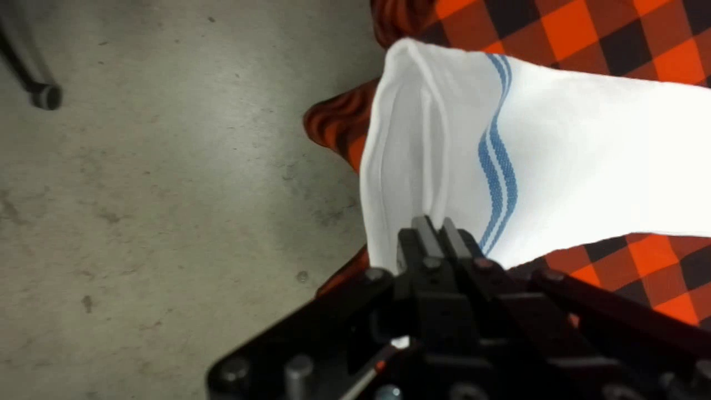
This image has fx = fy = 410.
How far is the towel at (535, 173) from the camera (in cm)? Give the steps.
True size: about 9.7 cm
Edge pixels: (535, 65), (535, 257)
Size in pixels = 257 - 65 = 192 px
Depth = focal length * true size / size in pixels = 410 * 9.7 / 192 = 20.7 cm
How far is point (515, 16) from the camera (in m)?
0.355
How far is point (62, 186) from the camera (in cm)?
107.4
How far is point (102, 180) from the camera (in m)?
1.076
